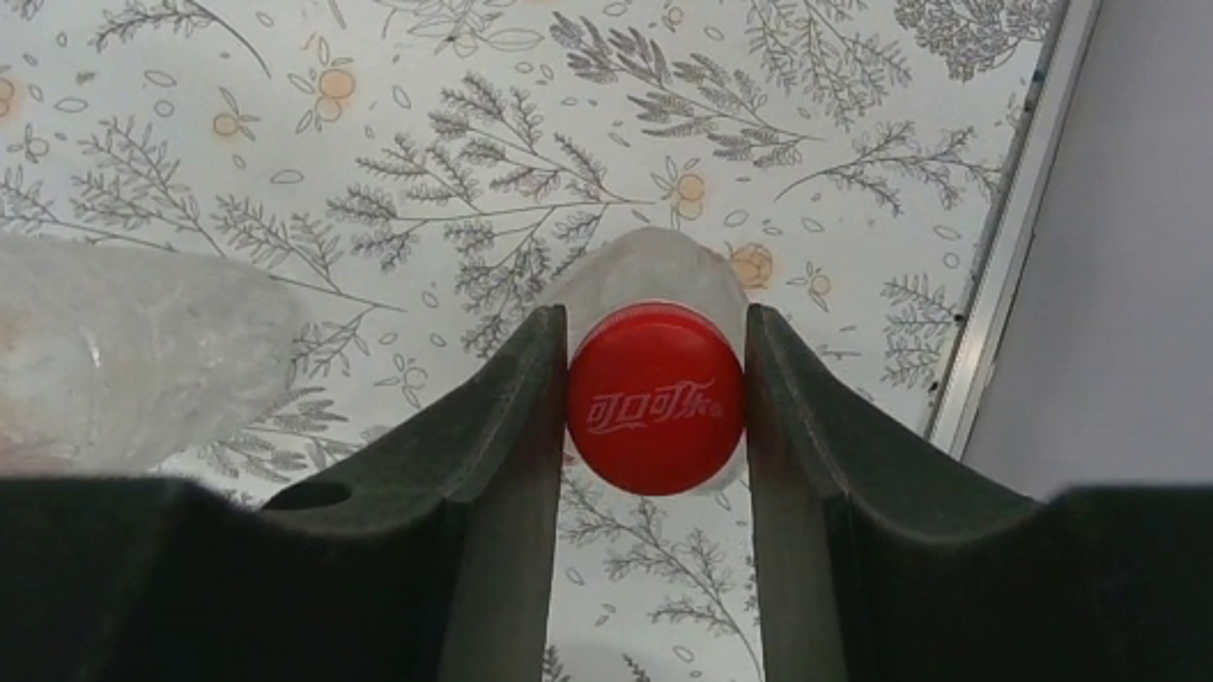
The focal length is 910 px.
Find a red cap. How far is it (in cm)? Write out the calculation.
Position in the image: (653, 375)
Opposite edges: (655, 304), (655, 494)
Span in the image = 494 - 304 = 190 px
Real span: about 2.8 cm
Distance = focal length * real span / span in the image = 910 * 2.8 / 190 = 13.4 cm
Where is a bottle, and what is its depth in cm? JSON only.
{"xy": [653, 304], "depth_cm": 13.9}
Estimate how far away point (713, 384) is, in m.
0.11
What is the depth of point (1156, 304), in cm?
31.0
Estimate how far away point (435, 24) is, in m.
0.34
